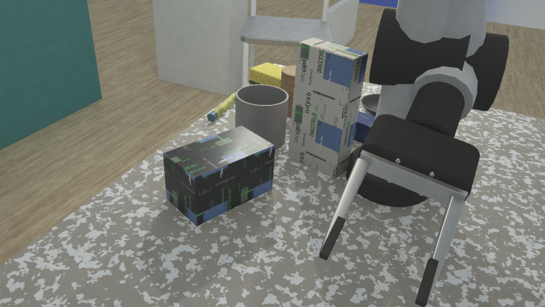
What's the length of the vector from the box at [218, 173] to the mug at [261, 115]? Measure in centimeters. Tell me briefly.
Roughly 17.3cm.
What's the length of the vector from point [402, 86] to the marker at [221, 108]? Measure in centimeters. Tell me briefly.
Roughly 36.9cm.
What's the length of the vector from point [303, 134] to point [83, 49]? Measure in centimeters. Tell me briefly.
Roughly 189.0cm.
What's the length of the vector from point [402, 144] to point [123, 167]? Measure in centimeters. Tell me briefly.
Roughly 160.3cm.
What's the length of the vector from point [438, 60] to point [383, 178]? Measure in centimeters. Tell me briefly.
Roughly 16.2cm.
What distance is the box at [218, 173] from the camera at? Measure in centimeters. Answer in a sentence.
I'd say 53.0cm.
